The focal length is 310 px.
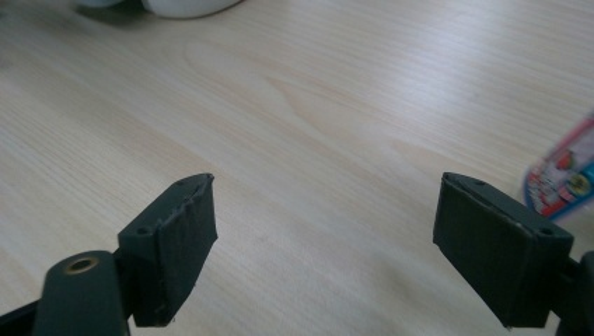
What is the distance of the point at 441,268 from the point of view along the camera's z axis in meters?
0.127

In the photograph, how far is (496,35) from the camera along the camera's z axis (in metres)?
0.230

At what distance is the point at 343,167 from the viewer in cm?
15.6

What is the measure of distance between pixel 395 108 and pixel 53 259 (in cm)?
18.4

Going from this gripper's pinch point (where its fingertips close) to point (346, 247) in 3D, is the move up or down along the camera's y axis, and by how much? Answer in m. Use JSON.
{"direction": "down", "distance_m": 0.028}

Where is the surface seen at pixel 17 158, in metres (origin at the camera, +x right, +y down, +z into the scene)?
(-0.142, -0.005, 0.154)

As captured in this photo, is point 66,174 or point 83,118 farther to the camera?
point 83,118

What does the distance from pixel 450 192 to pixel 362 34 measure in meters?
0.179

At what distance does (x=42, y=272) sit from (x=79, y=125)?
8.3cm

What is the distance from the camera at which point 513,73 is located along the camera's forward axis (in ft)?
0.670

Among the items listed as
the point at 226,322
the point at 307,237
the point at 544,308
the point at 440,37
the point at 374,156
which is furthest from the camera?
the point at 440,37

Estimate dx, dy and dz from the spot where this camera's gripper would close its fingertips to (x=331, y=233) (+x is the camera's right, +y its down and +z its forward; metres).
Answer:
(0.007, 0.022, 0.023)

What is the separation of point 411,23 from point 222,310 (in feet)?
0.779

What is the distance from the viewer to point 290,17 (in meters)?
0.236

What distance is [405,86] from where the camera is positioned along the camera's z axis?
19.3 cm

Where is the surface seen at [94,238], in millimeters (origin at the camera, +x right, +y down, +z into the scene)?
(-87, 31, 130)

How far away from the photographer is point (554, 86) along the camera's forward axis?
19.8 centimetres

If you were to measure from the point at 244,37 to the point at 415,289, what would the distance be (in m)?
0.194

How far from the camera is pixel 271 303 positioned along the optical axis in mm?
117

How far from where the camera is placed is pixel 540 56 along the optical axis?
0.709 feet

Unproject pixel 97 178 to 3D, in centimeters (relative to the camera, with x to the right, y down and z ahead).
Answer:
(-9.7, 0.5, 14.8)

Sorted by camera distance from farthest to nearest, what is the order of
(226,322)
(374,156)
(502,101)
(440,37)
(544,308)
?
(440,37)
(502,101)
(374,156)
(226,322)
(544,308)

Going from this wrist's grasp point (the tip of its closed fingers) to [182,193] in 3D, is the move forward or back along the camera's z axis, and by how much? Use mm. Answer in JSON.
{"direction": "back", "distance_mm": 35}

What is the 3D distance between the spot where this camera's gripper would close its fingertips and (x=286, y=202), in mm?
35

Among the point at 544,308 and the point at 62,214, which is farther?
the point at 62,214

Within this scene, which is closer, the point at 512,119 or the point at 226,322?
the point at 226,322

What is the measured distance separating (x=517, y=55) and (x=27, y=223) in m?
0.307
